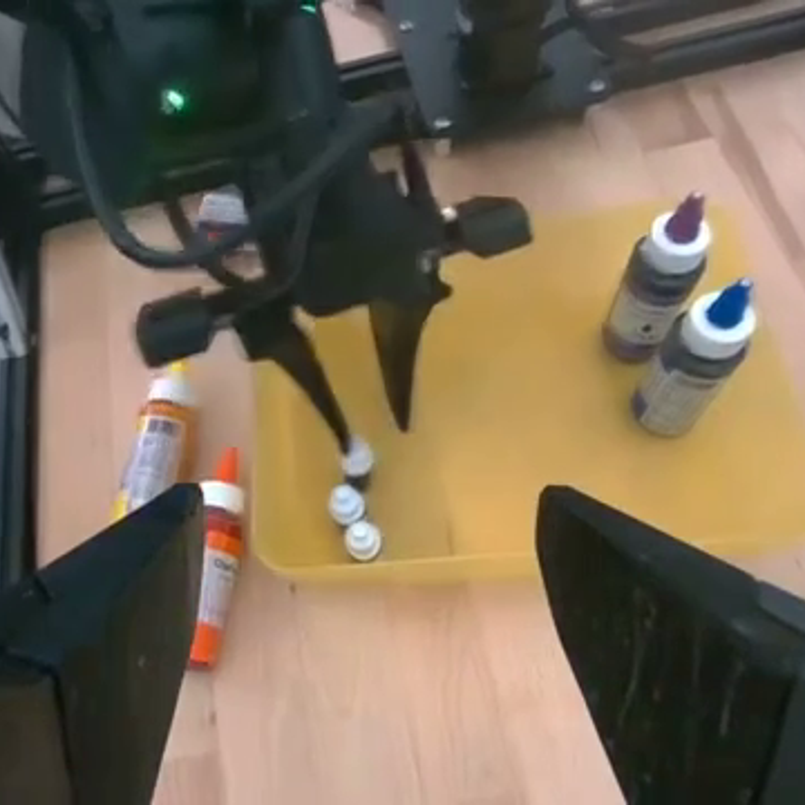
Operator: What's the approach distance from the fingertips to the small bottle at (x=705, y=347)?
Robot: 21.6 centimetres
Operator: Left/right offset of the small bottle at (x=705, y=347) with respect to the end effector?
Robot: Right 16.5 centimetres
Operator: Teleop check: in the wrist view, should I jog up or down to line up with the white cap at (x=363, y=535), and how far?
Robot: Down 14.7 centimetres
Operator: With 10 centimetres more along my pointing direction, would I still be short of the white cap at (x=363, y=535)? Reply YES or NO.
Robot: YES
